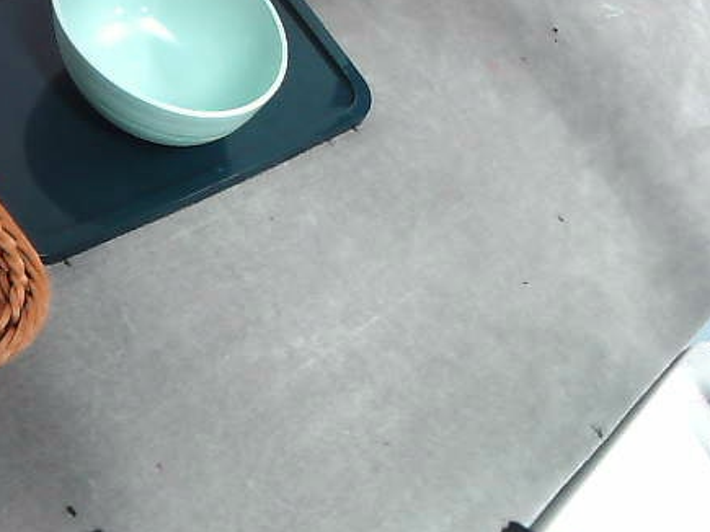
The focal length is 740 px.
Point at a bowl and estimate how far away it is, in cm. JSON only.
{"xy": [175, 57], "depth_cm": 43.1}
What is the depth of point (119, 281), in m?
0.372
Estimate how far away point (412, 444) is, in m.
0.407
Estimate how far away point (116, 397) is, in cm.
34.9
